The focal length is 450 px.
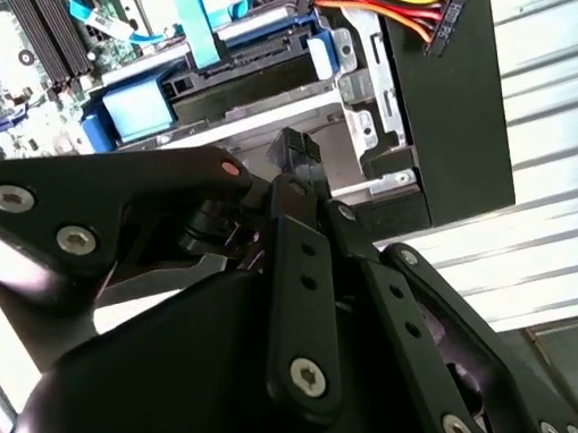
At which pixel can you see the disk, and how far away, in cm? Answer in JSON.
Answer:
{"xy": [237, 94], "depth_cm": 19.2}

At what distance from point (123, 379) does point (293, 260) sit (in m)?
0.040

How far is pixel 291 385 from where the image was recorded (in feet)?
0.209

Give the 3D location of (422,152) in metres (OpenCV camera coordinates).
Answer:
(0.054, -0.026, 0.183)

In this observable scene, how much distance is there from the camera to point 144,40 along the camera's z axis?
26.6 centimetres

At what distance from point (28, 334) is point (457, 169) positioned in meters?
0.166

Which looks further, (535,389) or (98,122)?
(98,122)

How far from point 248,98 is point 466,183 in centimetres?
9.8

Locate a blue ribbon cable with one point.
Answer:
(197, 18)

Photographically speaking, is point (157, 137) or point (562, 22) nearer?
point (157, 137)

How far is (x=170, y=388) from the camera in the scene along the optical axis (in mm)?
63

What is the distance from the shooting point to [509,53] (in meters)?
0.330

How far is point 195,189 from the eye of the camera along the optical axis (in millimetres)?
104

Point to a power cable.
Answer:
(386, 9)

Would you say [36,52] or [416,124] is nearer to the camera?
[416,124]

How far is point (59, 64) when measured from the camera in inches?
12.24

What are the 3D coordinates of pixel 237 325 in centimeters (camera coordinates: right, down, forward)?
(-0.9, 1.9, 7.9)

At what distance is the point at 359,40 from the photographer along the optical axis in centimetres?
17.2

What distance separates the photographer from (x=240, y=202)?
115 mm

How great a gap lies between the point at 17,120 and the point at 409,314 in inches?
13.97
